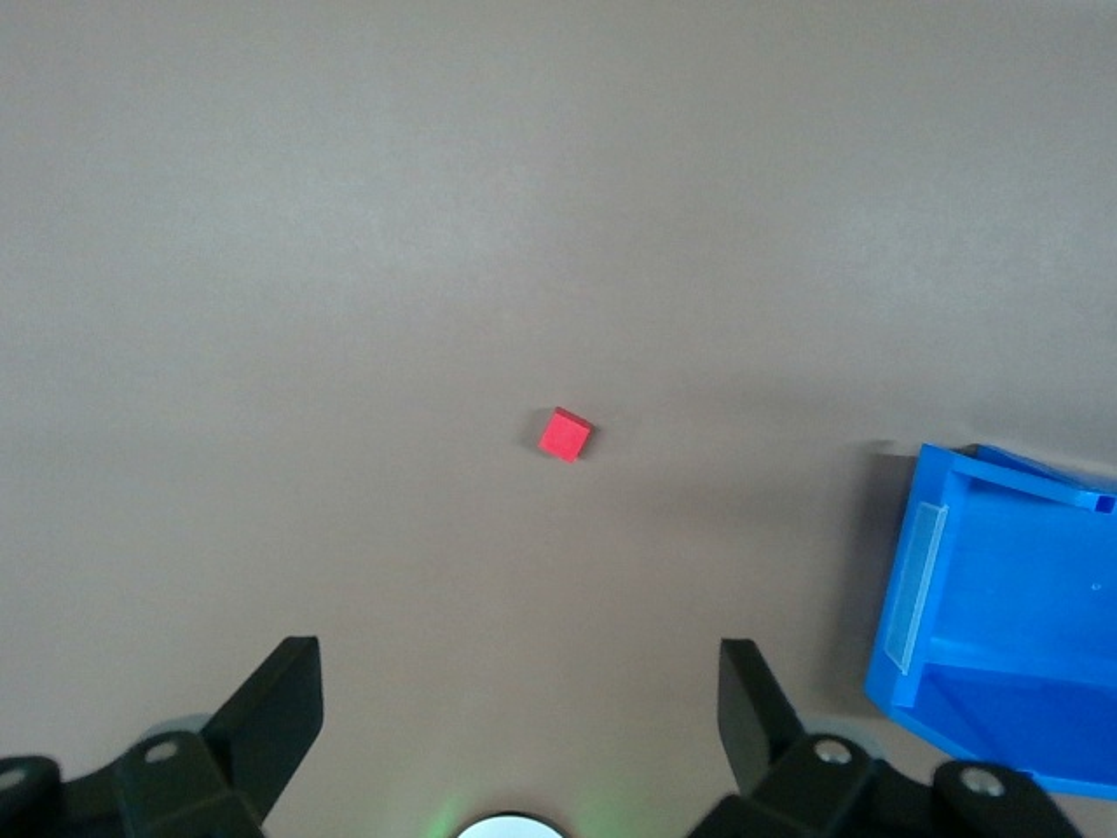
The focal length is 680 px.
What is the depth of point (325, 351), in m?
0.640
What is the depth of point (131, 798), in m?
0.095
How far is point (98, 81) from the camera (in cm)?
60.1
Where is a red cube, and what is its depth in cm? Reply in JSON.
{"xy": [564, 437], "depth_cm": 62.6}
